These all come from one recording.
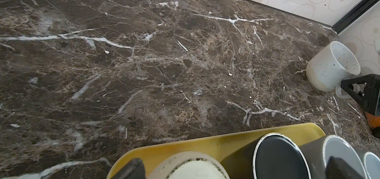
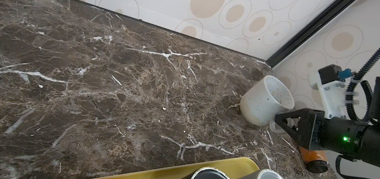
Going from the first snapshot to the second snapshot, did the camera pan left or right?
right
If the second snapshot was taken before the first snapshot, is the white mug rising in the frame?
yes
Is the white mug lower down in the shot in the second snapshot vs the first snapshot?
yes
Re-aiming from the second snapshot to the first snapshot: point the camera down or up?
down
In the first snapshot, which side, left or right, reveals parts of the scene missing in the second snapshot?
left
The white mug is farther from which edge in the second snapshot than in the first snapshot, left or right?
right
